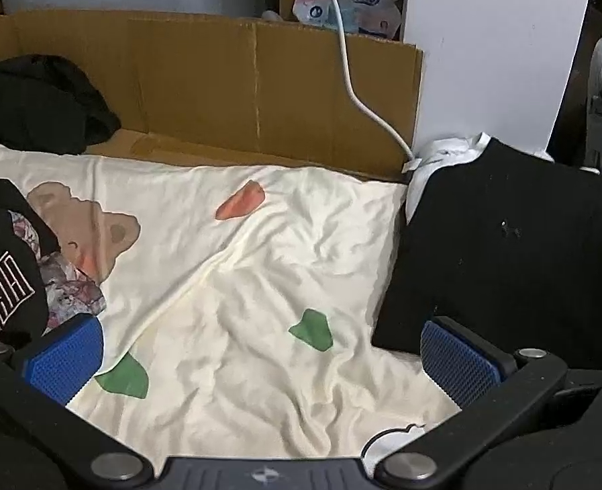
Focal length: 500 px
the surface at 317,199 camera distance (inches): 26.0
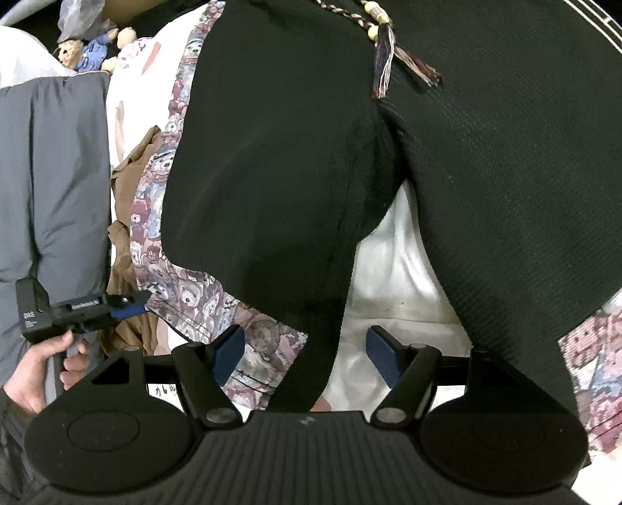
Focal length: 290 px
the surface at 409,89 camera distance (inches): 5.0
